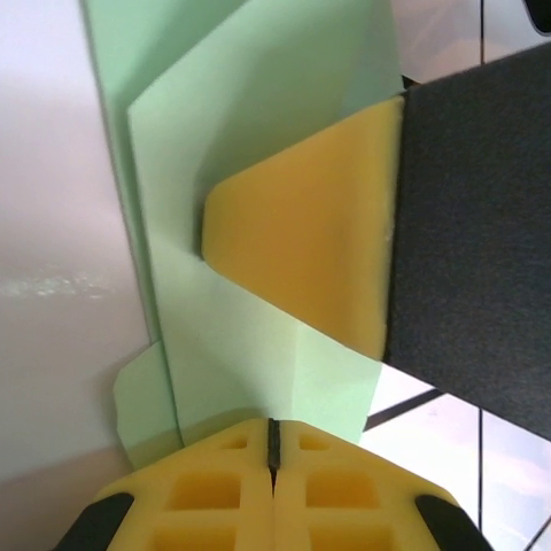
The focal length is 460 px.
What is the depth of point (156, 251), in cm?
8.2
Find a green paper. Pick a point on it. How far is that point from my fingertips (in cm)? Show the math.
Where the fingertips would meet: pixel (274, 443), depth ~ 9.4 cm
Green paper: pixel (148, 431), depth ~ 8.3 cm
Ahead = object depth - fingertip depth = 8.3 - 9.4 = -1.1 cm
Right of the fingertips ~ -2.3 cm
Down from the fingertips ~ -0.6 cm
Distance = sqrt(ahead**2 + right**2 + down**2) = sqrt((-1.1)**2 + (-2.3)**2 + (-0.6)**2) = 2.6 cm
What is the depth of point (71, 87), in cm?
7.2
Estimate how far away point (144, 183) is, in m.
0.080
